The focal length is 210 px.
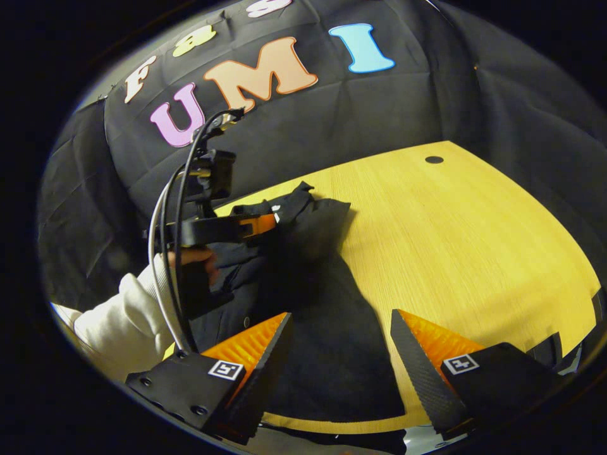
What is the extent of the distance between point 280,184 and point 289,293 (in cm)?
53.2

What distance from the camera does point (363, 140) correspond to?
72.2 cm

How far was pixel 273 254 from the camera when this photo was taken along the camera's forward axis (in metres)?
0.389

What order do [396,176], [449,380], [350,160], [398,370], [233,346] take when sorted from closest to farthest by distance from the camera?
[449,380] < [233,346] < [398,370] < [396,176] < [350,160]

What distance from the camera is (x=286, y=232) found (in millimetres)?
427

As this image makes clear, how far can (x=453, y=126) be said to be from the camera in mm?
607

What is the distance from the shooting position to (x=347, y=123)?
690 millimetres

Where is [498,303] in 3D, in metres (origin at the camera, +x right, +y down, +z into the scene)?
(0.247, 0.104, 0.161)

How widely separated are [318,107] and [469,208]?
2.099 feet

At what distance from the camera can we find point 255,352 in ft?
0.285

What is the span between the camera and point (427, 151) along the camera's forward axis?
58.8 centimetres

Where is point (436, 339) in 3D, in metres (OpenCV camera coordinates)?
(0.070, 0.068, 0.079)

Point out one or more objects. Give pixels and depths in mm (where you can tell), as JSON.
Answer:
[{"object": "garment", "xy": [332, 353], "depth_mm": 213}, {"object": "white sleeve", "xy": [124, 316]}]

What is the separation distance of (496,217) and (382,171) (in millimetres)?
360

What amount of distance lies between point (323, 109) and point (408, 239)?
637 mm

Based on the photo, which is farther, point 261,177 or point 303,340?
point 261,177

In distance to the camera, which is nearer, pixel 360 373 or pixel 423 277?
pixel 360 373

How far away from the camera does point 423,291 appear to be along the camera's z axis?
234 mm
